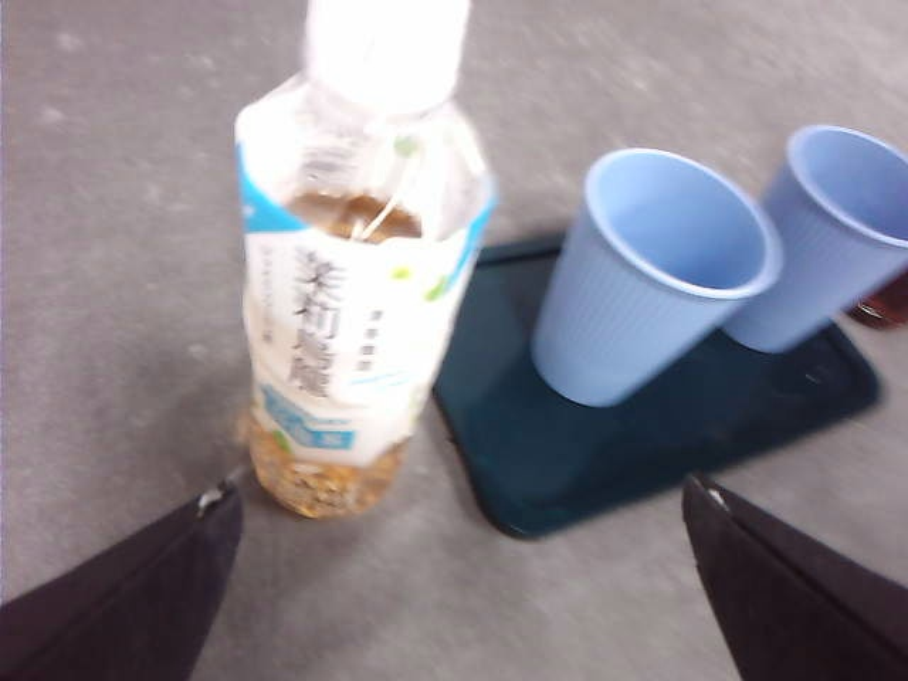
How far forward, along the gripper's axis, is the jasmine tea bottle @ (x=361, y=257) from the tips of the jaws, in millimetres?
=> 33 millimetres
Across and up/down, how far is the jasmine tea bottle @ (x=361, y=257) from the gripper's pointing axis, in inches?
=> 0.9 inches to the left, 1.5 inches up
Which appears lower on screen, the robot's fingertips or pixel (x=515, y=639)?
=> pixel (x=515, y=639)
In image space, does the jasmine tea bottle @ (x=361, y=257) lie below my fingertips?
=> no
